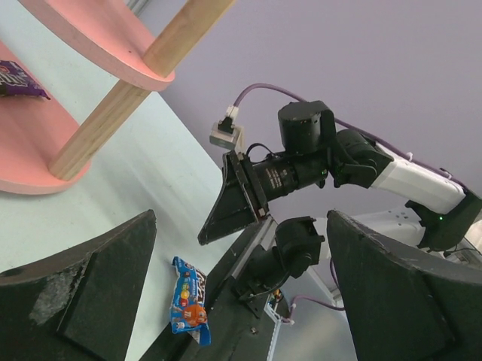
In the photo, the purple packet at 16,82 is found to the left of the gripper.
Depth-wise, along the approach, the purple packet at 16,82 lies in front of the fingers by 0.230 metres.
